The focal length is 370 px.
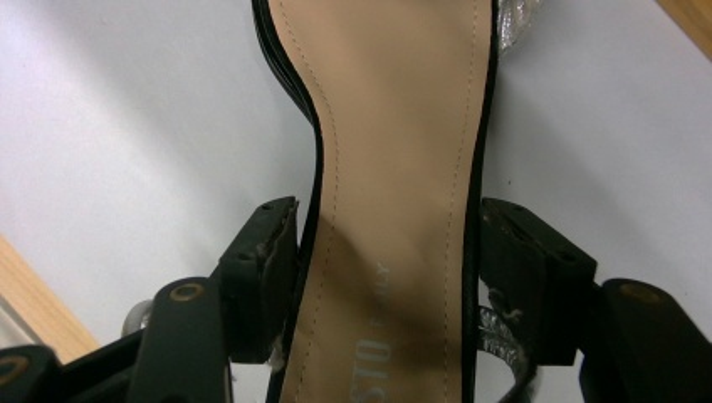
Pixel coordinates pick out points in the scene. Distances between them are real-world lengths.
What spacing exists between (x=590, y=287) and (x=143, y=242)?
147 mm

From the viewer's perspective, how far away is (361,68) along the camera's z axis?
99mm

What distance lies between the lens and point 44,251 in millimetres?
144

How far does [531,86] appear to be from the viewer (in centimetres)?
13.5

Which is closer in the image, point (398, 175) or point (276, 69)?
point (398, 175)

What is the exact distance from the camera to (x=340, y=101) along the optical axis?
98mm

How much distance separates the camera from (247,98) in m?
0.139

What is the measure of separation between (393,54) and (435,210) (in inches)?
1.74

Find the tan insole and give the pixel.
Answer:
(395,167)

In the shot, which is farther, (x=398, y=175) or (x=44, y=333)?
(x=44, y=333)

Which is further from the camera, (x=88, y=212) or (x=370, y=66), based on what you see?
(x=88, y=212)

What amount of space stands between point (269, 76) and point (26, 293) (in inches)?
5.11

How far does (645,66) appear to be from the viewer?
13.4 cm

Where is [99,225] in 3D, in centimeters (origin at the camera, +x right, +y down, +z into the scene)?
(-10.0, 0.9, 14.3)

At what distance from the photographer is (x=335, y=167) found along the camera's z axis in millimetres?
94

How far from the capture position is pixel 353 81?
9.8cm

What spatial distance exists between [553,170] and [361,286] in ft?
0.307

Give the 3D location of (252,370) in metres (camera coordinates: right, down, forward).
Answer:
(-0.036, 0.060, 0.130)
